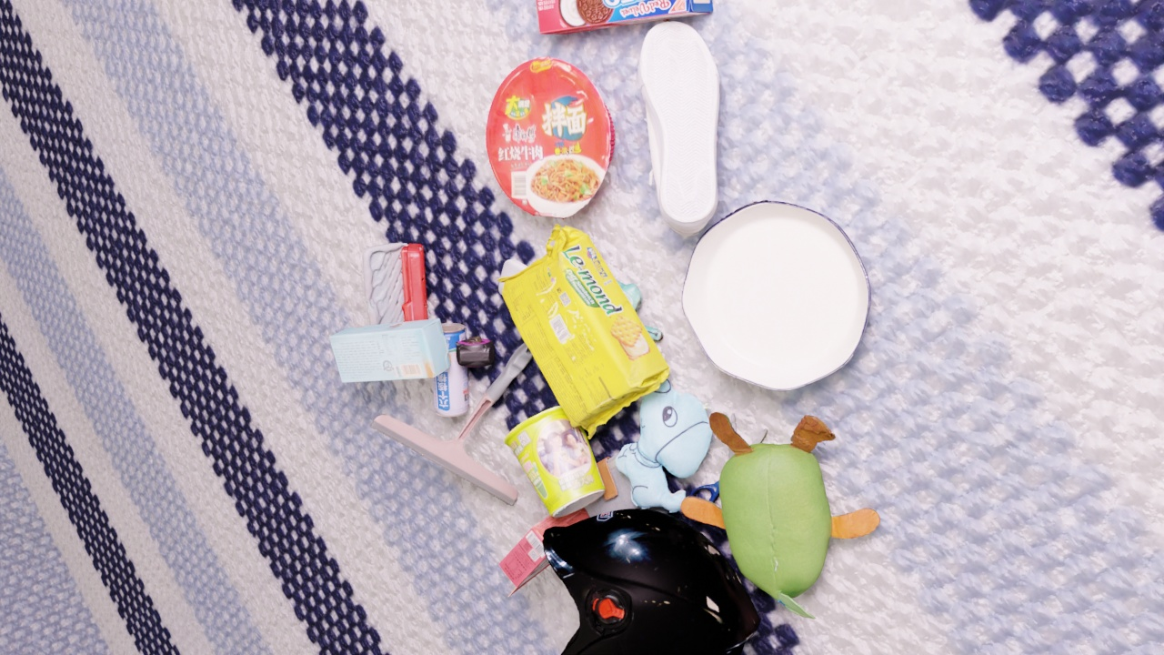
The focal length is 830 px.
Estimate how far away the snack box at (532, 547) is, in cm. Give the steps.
Endpoints: (510, 594), (589, 515)
Actual size ≈ 15.7 cm
Size in pixels = sqrt((589 - 510)^2 + (594 - 515)^2) = 112 px
Depth = focal length * actual size / size in pixels = 830 * 15.7 / 112 = 116.3 cm
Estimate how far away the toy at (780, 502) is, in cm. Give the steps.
Endpoints: (709, 415), (874, 531)
Actual size ≈ 23.3 cm
Size in pixels = sqrt((874 - 709)^2 + (531 - 415)^2) = 202 px
Depth = focal length * actual size / size in pixels = 830 * 23.3 / 202 = 95.7 cm
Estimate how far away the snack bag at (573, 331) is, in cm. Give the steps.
Endpoints: (551, 230), (652, 392)
Actual size ≈ 24.2 cm
Size in pixels = sqrt((652 - 551)^2 + (392 - 230)^2) = 191 px
Depth = focal length * actual size / size in pixels = 830 * 24.2 / 191 = 105.2 cm
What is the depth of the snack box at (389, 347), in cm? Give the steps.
Endpoints: (334, 357), (447, 346)
Actual size ≈ 16.6 cm
Size in pixels = sqrt((447 - 334)^2 + (357 - 346)^2) = 114 px
Depth = focal length * actual size / size in pixels = 830 * 16.6 / 114 = 120.9 cm
